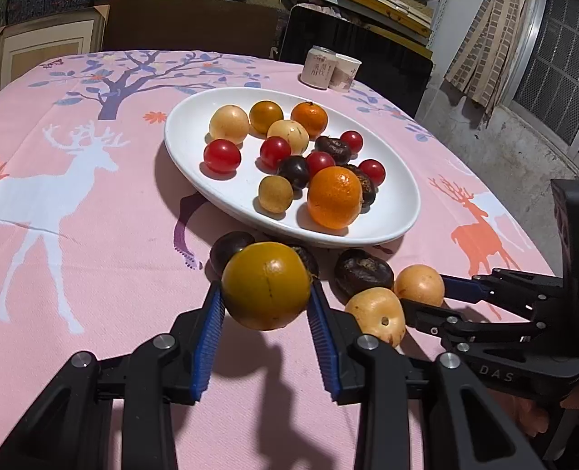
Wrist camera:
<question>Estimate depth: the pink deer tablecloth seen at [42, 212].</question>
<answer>~0.145 m</answer>
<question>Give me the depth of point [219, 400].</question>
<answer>~0.119 m</answer>
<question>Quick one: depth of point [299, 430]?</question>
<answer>~0.119 m</answer>
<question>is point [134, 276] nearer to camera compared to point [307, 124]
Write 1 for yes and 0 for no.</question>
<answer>1</answer>
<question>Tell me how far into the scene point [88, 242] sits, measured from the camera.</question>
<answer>~0.149 m</answer>
